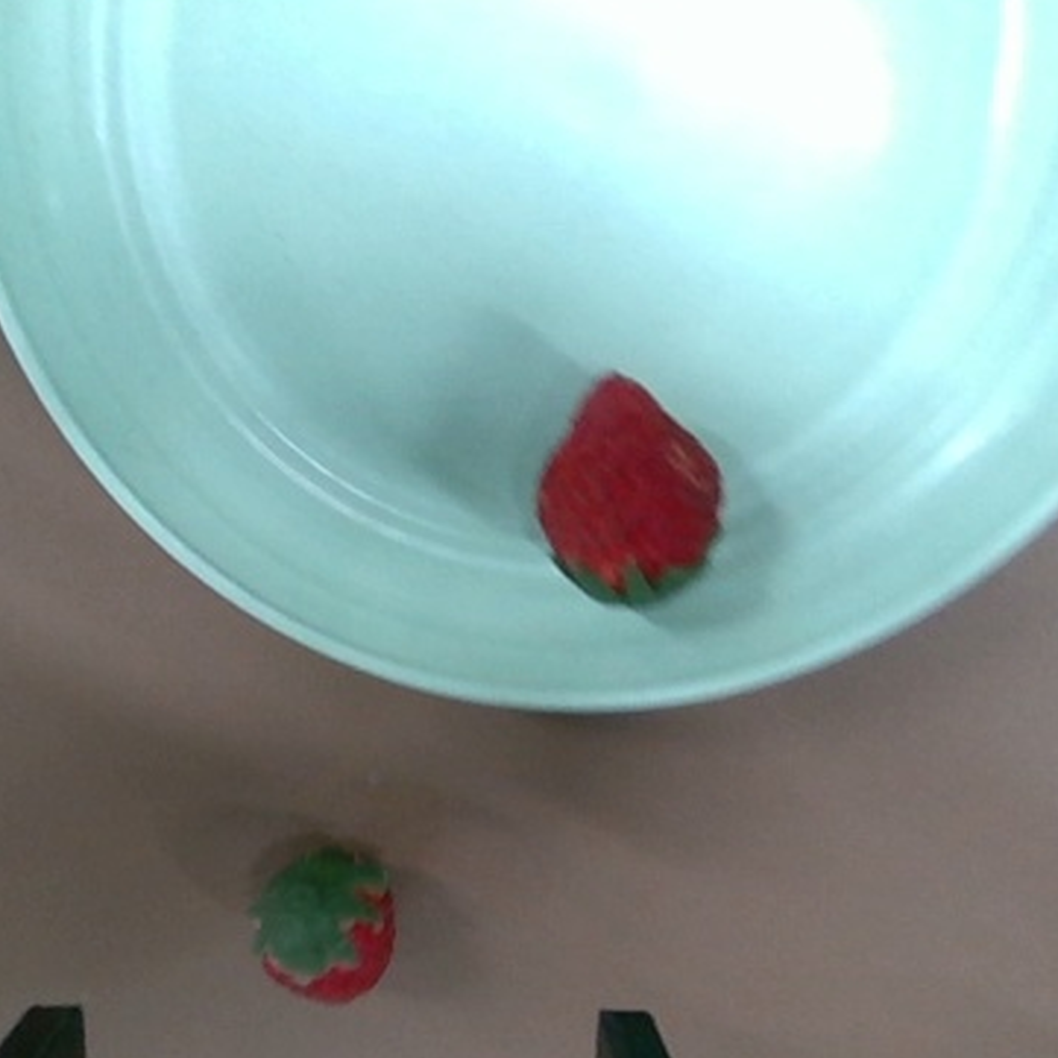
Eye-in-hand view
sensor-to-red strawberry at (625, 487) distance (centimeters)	18.3
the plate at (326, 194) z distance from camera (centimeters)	19.5
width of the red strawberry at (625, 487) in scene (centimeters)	3.0
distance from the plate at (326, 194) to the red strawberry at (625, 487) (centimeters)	7.2
